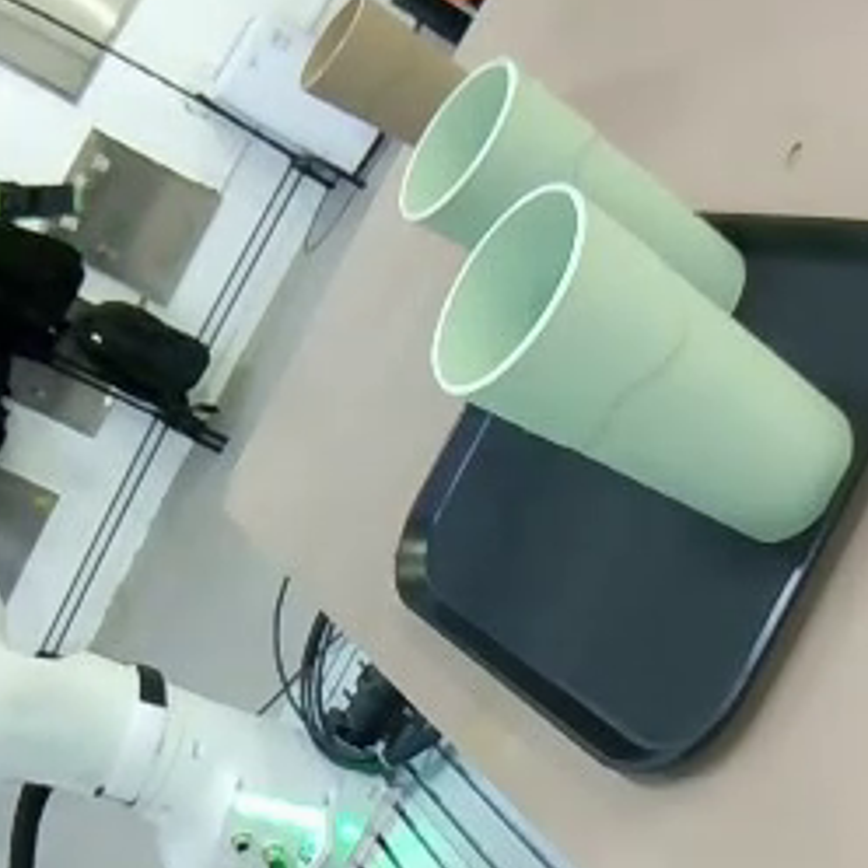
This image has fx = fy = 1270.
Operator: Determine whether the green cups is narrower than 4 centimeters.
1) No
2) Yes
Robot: 1)
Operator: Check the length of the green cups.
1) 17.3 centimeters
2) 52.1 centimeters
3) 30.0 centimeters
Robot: 1)
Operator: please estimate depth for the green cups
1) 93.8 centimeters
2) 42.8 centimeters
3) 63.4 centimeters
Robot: 2)
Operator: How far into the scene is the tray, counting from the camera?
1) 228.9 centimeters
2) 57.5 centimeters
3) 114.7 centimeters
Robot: 2)
